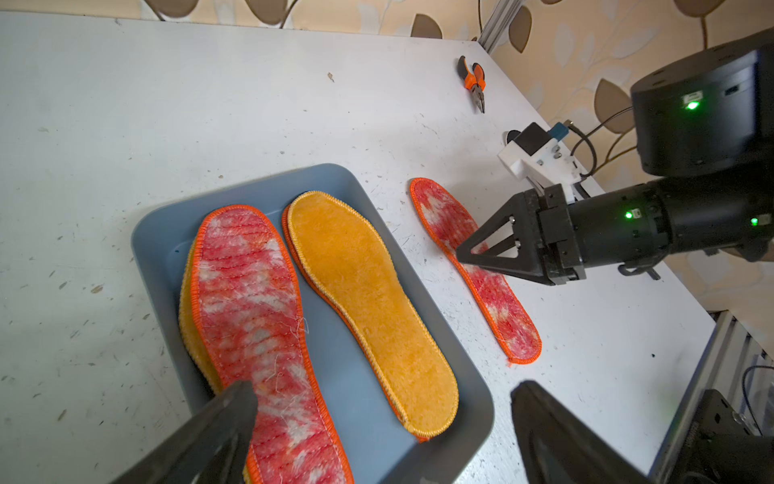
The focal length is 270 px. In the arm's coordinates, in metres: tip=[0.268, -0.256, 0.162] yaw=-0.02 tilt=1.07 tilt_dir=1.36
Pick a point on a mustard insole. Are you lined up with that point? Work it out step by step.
Mustard insole: pixel (363, 294)
Where the gripper would land if lowered straight down: (329, 408)
Gap right in the image ≈ 0.022 m
Gap up in the image ≈ 0.085 m
Image right, in the arm's axes = (cos(yaw), sin(yaw)) = (cos(-0.02), sin(-0.02)) = (1.000, -0.020)
Image up, in the arm's axes = (-sin(yaw), cos(yaw)) = (0.020, 1.000)
Move = gap right × image right + gap up × image up = 0.022 × (1.000, -0.020) + 0.085 × (0.020, 1.000) = (0.024, 0.085) m
Target = tip + move = (0.268, -0.256) + (0.024, 0.085) = (0.292, -0.171) m
Length of the move = √(0.024² + 0.085²) = 0.088 m
Lined up (within 0.02 m)? 0.088 ≥ 0.02, so no
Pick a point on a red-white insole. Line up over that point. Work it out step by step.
Red-white insole: pixel (250, 294)
Where the gripper would land if lowered straight down: (329, 408)
Gap right in the image ≈ -0.068 m
Gap up in the image ≈ 0.072 m
Image right, in the arm's axes = (cos(yaw), sin(yaw)) = (cos(-0.02), sin(-0.02)) = (1.000, -0.020)
Image up, in the arm's axes = (-sin(yaw), cos(yaw)) = (0.020, 1.000)
Move = gap right × image right + gap up × image up = -0.068 × (1.000, -0.020) + 0.072 × (0.020, 1.000) = (-0.067, 0.073) m
Target = tip + move = (0.268, -0.256) + (-0.067, 0.073) = (0.201, -0.183) m
Length of the move = √((-0.067)² + 0.073²) = 0.099 m
Lined up before moving (within 0.02 m)? 0.099 ≥ 0.02, so no
